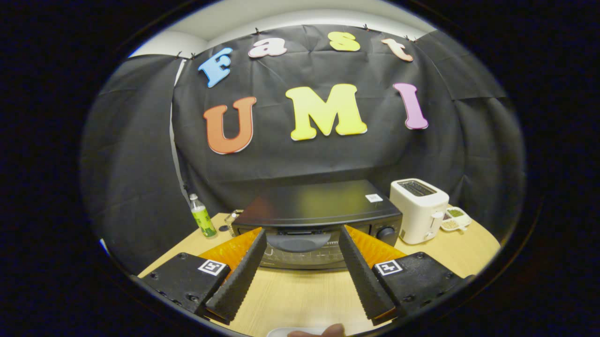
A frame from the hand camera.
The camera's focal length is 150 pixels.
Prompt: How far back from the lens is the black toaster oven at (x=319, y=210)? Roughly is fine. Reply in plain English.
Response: About 28 centimeters from the camera.

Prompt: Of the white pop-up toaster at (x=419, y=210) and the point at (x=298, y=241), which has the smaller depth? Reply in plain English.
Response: It's the point at (x=298, y=241).

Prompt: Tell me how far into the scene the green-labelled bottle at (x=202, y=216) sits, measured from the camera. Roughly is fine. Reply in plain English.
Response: The depth is 41 centimeters.

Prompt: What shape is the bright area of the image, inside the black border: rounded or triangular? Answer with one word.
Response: Rounded

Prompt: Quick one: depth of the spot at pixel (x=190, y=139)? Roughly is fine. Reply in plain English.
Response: The spot at pixel (x=190, y=139) sits about 62 centimeters away.

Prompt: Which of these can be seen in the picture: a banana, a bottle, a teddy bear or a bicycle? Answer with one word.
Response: Bottle

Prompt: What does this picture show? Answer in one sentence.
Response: A fisheye view shows a two-jawed gripper over a light wooden table holding a black oven-like appliance, a white toaster and a bottle, with colourful letters spelling "Fast UMI" on a black curtain behind.

